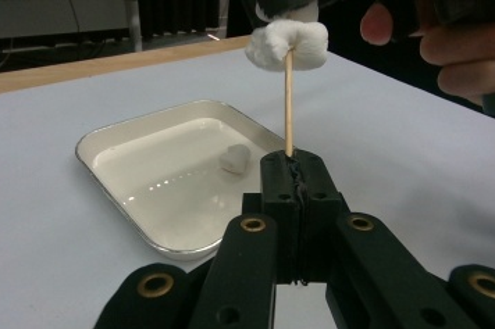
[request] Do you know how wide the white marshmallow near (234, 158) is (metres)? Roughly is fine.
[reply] 0.03 meters
